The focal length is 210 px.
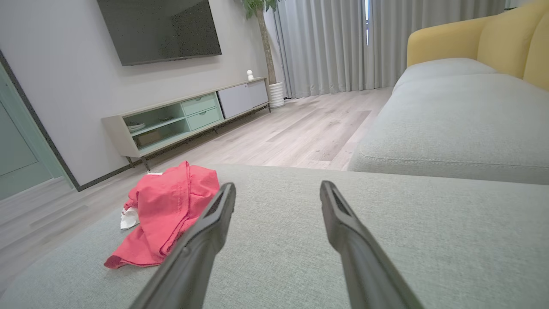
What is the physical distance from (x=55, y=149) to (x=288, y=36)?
338.7 centimetres

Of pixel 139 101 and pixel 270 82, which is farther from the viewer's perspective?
pixel 270 82

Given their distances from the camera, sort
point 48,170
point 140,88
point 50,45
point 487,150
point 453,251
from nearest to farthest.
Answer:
point 453,251 < point 487,150 < point 50,45 < point 140,88 < point 48,170

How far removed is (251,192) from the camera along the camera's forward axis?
385 mm

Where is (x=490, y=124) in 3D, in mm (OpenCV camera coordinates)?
(495, -109, 467)

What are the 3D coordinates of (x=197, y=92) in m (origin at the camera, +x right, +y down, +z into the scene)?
(-0.906, -0.933, 2.461)

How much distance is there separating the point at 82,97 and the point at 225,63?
5.442 ft

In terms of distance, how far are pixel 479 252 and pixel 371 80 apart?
3481mm

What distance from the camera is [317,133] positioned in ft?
5.919

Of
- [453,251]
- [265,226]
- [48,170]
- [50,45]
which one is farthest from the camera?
[48,170]

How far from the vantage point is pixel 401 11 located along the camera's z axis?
8.519 feet

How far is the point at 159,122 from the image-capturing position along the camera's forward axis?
1.960m

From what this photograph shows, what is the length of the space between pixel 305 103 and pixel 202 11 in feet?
5.586

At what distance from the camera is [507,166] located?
1.255 ft

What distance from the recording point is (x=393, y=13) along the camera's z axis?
2.647 m

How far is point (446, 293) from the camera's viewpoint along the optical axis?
0.165 metres

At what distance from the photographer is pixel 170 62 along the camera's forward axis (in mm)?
2162

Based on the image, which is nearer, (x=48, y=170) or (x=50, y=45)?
(x=50, y=45)

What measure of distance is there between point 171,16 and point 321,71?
2279mm

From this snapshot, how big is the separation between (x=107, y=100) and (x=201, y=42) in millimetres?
1188

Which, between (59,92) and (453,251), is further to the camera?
(59,92)

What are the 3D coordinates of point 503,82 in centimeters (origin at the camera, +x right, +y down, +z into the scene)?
(92.7, -36.4, 80.8)

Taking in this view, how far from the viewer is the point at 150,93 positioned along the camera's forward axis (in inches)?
80.68
